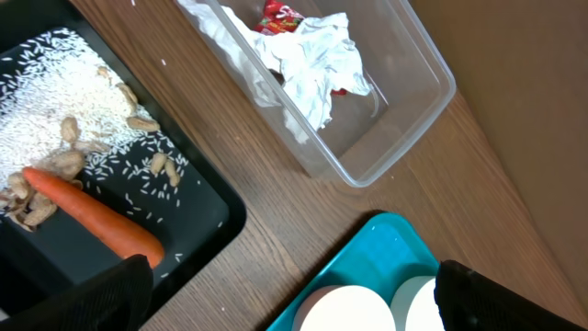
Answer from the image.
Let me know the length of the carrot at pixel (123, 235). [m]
Roughly 0.137 m

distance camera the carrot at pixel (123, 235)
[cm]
Roughly 26.0 cm

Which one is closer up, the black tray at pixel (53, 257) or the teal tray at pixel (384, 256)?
The black tray

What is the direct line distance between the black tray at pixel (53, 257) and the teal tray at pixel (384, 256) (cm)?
Roughly 35.8 cm

